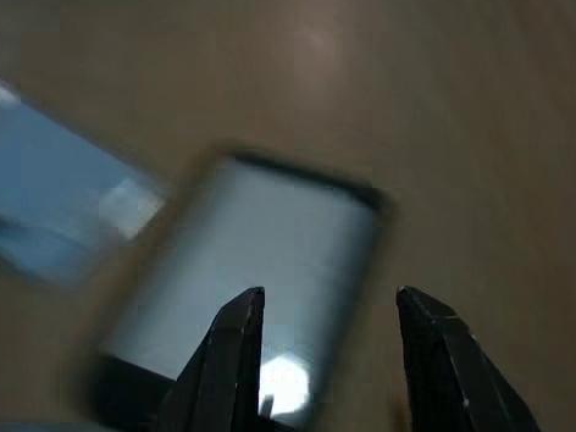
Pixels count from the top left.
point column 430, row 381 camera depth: 3 in
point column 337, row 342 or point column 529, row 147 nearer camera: Point column 337, row 342
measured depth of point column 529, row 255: 6 in
